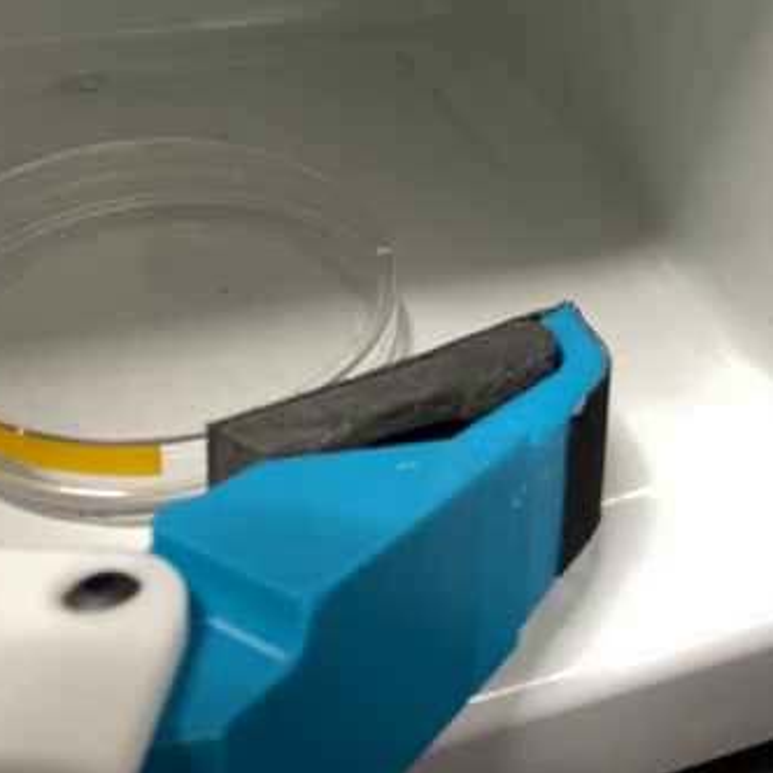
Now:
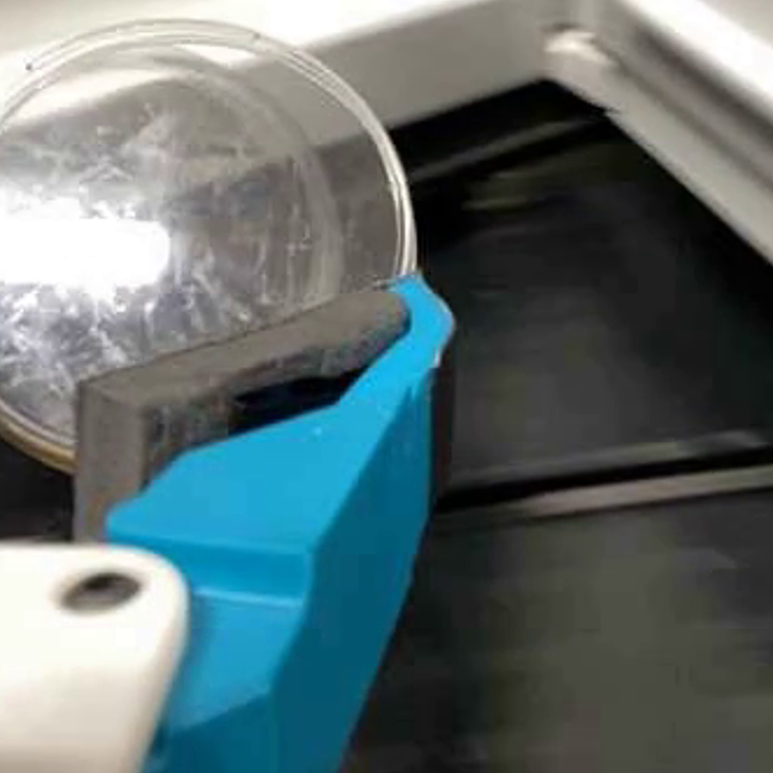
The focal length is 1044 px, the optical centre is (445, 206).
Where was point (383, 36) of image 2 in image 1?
[707, 668]
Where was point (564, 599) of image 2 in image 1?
out of view
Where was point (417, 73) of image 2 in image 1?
[747, 709]
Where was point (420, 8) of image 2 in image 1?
out of view
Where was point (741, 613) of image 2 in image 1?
out of view
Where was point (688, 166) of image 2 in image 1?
out of view
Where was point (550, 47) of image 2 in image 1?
out of view
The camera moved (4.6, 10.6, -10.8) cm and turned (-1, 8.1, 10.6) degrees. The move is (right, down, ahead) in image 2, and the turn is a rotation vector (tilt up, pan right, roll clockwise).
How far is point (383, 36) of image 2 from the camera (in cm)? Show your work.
Same point in image 1: (707, 668)
Lens distortion: small
With the camera's turn undone = (707, 668) rotated by (1, -8.1, -10.6) degrees = (629, 593)
Disparity in y = 593 - 36 = 557 px
Pixels from centre = 593 - 206 = 387 px
Depth = (focal length * move down - pixels from centre * move ahead) / disparity = (1044 * 10.6 - 387 * (-10.8)) / 557 = (11066.4 - (-4179.6)) / 557 = 15246 / 557 = 27.4 cm
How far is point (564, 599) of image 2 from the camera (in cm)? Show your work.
Same point in image 1: out of view, so can't triangulate
Estimated depth ~ 20.9 cm
